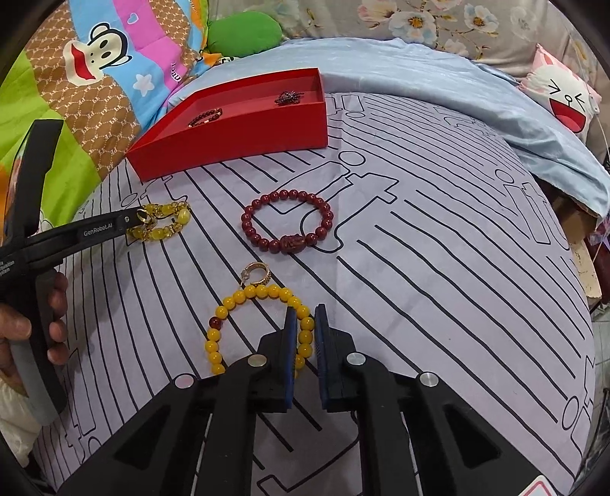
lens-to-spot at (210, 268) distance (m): 0.155
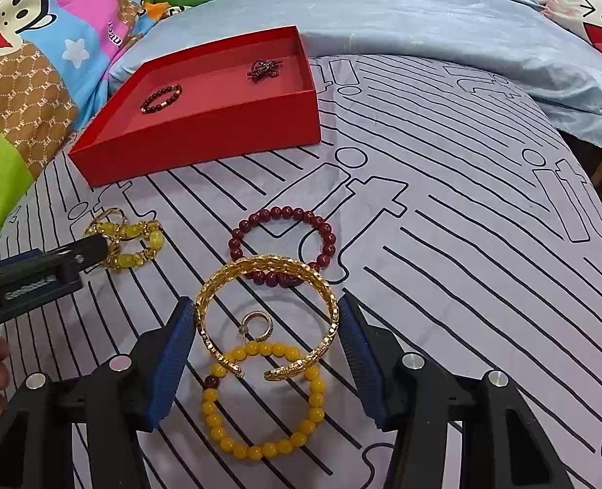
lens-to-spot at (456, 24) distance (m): 0.368
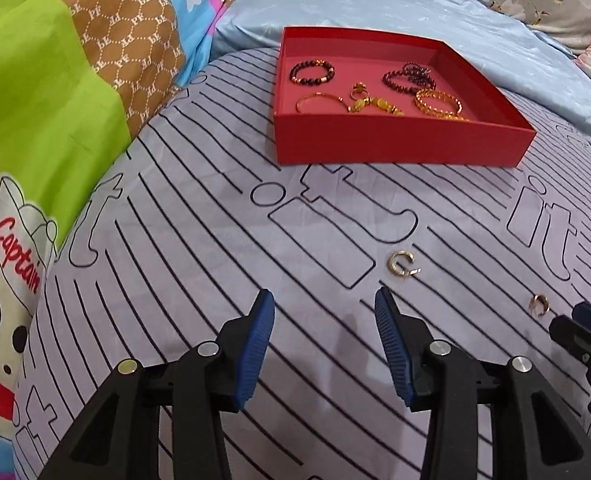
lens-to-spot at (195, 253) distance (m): 0.182
